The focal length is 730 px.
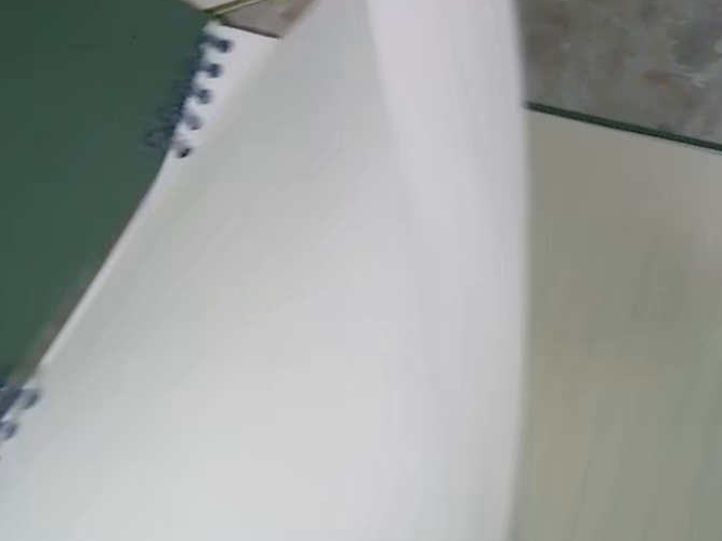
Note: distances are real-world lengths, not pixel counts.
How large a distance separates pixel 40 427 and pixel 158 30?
12.9 centimetres

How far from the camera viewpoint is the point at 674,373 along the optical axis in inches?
7.32

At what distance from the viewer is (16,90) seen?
9.63 inches

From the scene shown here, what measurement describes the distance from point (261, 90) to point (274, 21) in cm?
3.5

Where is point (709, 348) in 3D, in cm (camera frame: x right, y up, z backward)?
(9.3, -1.9, -18.4)

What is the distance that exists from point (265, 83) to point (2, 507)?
0.150 meters

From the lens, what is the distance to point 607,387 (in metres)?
0.192

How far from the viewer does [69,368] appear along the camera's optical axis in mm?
255

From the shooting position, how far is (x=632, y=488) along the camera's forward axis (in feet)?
0.599

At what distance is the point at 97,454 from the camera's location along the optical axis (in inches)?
9.48

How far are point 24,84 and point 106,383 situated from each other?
0.092m

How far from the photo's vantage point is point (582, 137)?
21.6 cm

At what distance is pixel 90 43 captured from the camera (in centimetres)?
25.4

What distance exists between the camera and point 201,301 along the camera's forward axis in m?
0.241

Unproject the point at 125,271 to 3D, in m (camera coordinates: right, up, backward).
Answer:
(-0.076, 0.001, -0.259)

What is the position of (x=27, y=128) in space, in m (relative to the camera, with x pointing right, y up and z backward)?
(-0.104, 0.043, -0.247)
